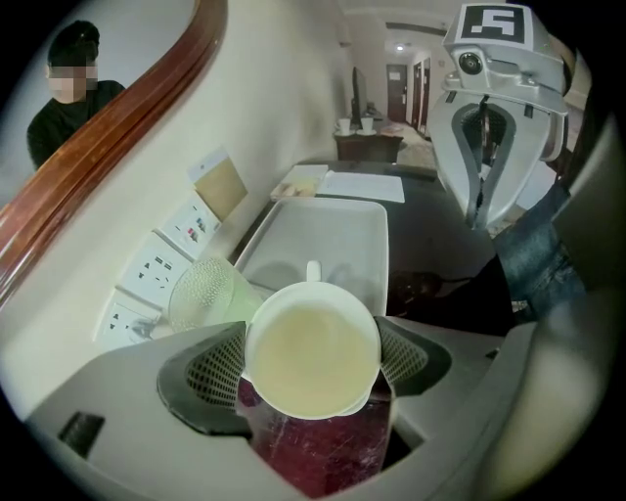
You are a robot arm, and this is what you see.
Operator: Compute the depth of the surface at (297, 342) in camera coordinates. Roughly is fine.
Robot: The surface at (297, 342) sits about 88 mm away.
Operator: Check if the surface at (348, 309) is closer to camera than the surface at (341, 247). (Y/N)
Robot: Y.
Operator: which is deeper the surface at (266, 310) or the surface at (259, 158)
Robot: The surface at (259, 158) sits farther back.
